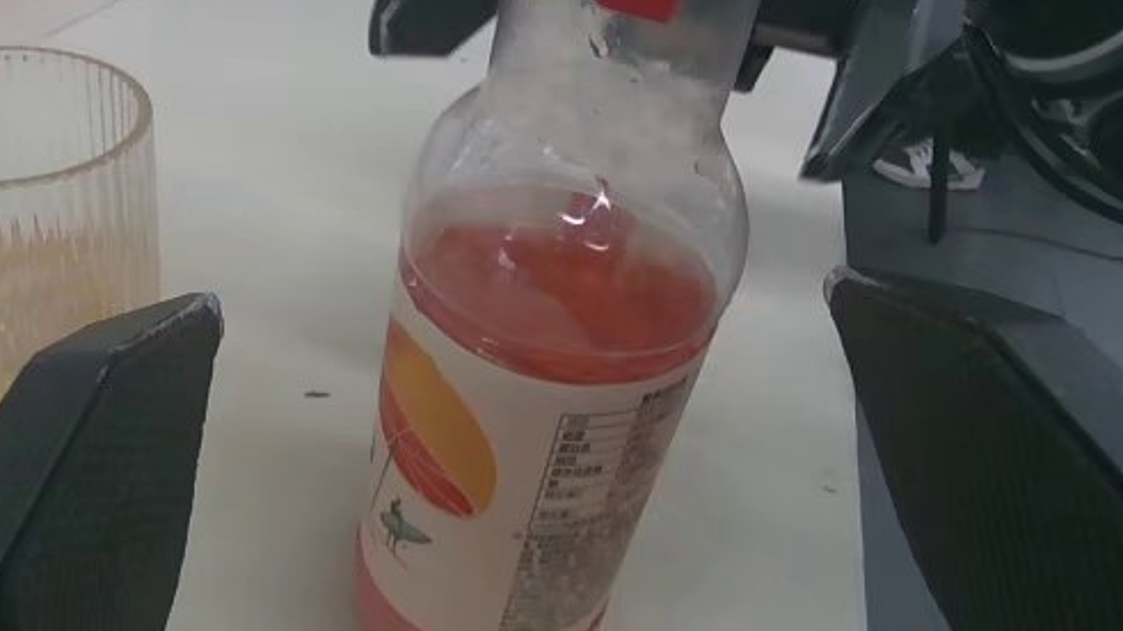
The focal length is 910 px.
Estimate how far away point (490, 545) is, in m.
0.17
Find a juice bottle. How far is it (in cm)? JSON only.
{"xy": [572, 250], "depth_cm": 14.7}
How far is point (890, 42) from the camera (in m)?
0.15
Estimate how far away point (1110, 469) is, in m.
0.06
